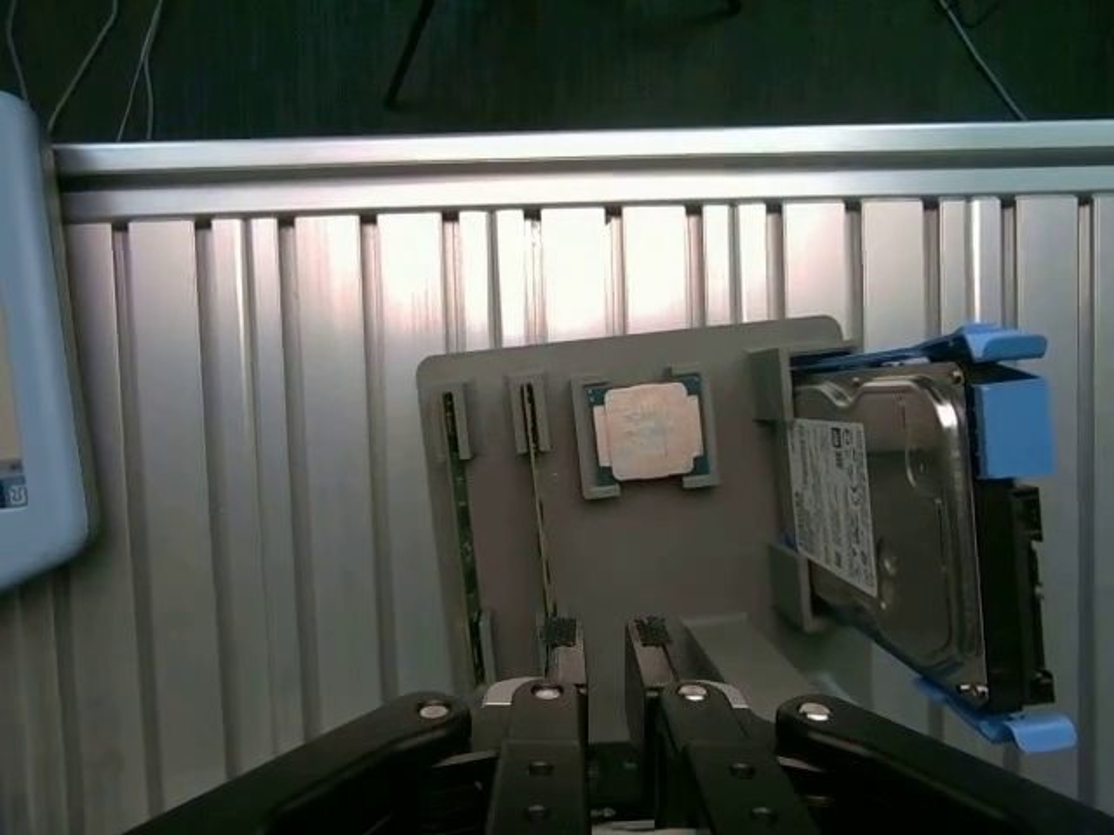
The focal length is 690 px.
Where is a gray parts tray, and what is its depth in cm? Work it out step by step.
Pixel: (674, 543)
Edge pixels: (439, 556), (779, 520)
Apparent size = sqrt((779 - 439)^2 + (556 - 520)^2) = 342 px
Physical size ≈ 16.6 cm
Distance from the camera = focal length * physical size / apparent size = 690 * 16.6 / 342 = 33.5 cm
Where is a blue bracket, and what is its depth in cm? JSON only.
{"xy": [1050, 731], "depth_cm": 18.1}
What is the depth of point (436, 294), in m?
0.33
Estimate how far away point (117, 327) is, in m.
0.33
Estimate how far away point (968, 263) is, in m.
0.34
